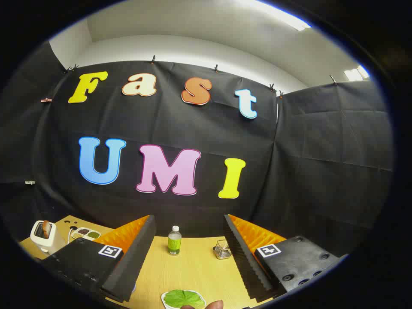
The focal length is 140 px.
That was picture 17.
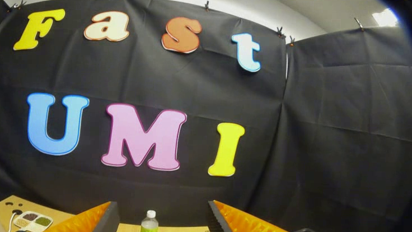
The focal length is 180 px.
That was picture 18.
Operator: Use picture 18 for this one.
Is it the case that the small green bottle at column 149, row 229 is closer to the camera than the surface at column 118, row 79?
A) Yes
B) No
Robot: A)
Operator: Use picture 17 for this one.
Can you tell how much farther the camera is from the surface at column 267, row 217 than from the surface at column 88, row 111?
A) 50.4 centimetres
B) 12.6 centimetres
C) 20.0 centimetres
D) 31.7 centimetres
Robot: C)
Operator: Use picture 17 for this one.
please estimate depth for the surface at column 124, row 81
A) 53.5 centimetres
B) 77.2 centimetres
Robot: B)
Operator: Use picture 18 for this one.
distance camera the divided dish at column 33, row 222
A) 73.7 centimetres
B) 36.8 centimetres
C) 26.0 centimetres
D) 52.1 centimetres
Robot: B)
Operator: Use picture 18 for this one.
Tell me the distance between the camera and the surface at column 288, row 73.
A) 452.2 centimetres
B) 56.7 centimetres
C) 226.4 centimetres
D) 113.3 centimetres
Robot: D)
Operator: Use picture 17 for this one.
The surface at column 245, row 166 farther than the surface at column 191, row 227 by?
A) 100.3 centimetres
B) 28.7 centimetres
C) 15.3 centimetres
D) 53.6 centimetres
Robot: C)
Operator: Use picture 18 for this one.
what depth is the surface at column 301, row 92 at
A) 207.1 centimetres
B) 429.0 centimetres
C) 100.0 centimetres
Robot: C)
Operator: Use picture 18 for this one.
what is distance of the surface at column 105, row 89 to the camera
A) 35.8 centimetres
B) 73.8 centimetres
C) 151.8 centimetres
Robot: B)
